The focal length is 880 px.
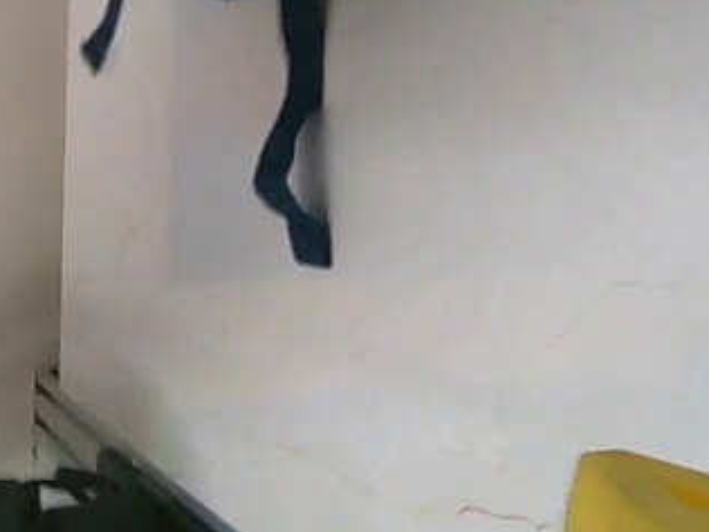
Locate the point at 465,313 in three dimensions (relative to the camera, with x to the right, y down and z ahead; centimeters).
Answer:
(3.5, 1.5, 29.9)

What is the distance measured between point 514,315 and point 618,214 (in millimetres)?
49

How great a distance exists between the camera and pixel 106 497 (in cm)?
51.9

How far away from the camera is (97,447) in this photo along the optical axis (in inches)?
25.08

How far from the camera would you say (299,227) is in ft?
1.211

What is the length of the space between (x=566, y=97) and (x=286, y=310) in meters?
0.182

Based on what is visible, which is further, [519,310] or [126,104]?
[126,104]

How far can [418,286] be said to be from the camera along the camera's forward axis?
0.319 meters

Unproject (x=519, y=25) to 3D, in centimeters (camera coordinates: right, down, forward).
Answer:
(5.0, -7.4, 27.3)

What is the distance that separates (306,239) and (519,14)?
0.136 metres

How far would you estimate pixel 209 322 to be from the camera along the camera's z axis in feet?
1.546

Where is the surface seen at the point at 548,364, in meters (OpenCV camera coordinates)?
(0.055, 0.028, 0.269)

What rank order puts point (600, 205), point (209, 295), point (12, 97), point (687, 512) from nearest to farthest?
point (687, 512)
point (600, 205)
point (209, 295)
point (12, 97)

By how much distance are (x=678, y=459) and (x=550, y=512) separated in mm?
49

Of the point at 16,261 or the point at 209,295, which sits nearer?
the point at 209,295

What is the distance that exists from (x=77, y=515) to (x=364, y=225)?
0.263 meters

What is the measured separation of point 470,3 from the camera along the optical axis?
0.955 feet

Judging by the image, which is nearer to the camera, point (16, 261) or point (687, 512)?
point (687, 512)

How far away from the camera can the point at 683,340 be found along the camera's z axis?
0.231 meters

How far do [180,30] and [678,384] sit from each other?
366 millimetres

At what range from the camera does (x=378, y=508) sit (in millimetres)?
345

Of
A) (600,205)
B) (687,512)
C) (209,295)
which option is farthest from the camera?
(209,295)

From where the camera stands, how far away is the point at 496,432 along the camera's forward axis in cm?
28.9
